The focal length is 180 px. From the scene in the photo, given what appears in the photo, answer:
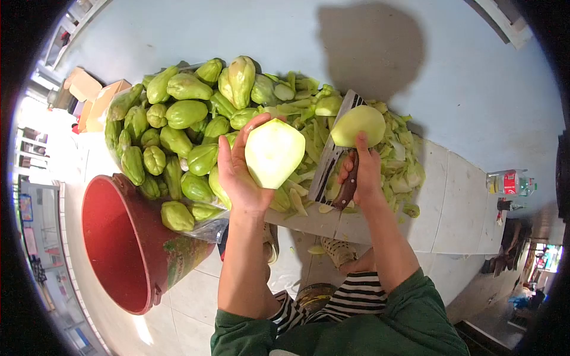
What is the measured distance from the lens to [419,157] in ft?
1.68

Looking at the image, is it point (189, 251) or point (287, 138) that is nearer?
point (287, 138)

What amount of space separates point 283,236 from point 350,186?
57.4cm

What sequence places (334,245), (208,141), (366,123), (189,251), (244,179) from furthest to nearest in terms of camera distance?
(334,245)
(189,251)
(208,141)
(366,123)
(244,179)

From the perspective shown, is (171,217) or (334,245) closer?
(171,217)

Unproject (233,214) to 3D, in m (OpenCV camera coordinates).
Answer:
(-0.084, 0.054, 0.248)

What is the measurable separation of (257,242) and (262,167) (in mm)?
117

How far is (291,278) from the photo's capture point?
31.24 inches

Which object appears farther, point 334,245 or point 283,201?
point 334,245

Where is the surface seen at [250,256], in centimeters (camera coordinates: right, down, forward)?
(-6.4, 12.3, 25.5)

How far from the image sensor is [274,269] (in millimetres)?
806

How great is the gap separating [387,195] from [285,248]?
537 millimetres

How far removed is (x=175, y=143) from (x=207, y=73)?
0.670 feet

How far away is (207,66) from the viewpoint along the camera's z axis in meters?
0.37

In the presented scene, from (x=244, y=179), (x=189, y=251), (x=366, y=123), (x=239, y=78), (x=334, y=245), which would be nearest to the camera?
(x=244, y=179)

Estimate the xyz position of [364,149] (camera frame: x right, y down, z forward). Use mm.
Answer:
(123, -46, 291)

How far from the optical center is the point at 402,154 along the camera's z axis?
424mm

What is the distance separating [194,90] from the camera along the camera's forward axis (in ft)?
1.25

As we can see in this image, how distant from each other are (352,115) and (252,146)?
0.18 meters

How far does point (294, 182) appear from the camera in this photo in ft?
1.56

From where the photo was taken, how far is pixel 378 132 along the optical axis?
30.2 cm

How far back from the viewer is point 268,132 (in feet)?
0.76

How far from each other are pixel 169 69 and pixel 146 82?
109 millimetres
